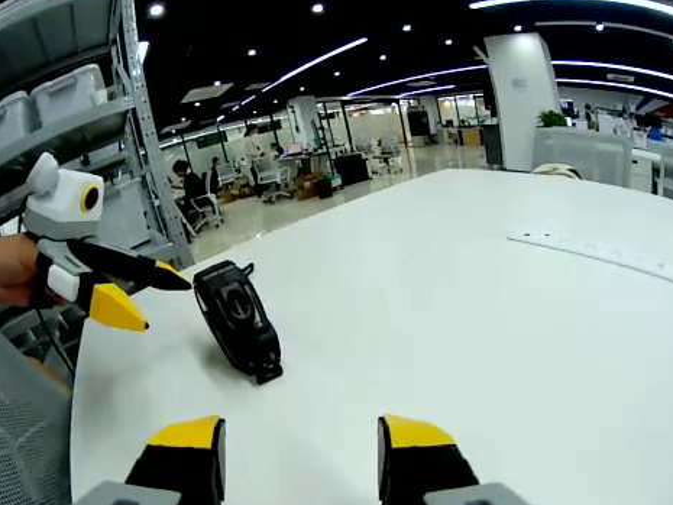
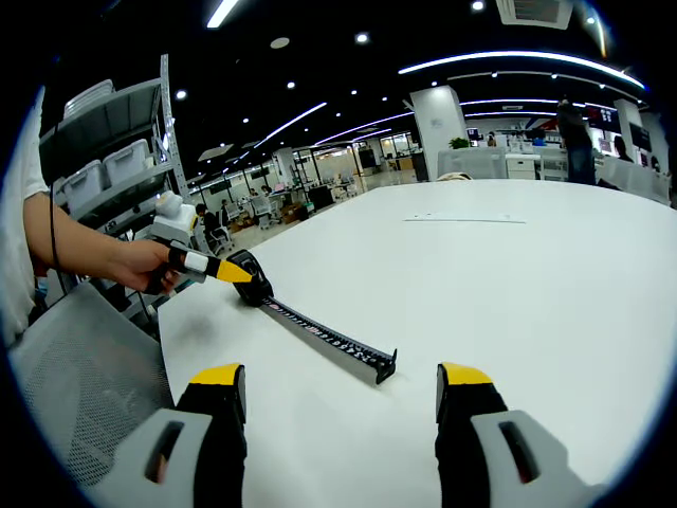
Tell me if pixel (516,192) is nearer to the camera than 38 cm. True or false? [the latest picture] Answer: False.
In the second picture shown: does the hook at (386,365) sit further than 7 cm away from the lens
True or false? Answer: True.
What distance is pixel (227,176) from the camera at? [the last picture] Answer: 499.8 cm.
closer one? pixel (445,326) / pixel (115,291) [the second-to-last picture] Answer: Pixel (115,291).
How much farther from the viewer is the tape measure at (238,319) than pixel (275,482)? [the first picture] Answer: 8.5 cm.
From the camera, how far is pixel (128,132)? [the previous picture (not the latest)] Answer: 114.7 cm.
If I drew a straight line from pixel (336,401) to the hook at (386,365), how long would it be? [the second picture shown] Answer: 5.1 cm.
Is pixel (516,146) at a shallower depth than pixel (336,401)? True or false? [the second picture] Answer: False.
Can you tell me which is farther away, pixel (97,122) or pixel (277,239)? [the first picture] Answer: Pixel (97,122).
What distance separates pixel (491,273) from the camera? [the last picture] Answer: 24.6 cm.
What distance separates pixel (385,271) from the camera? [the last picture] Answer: 33.2 cm.
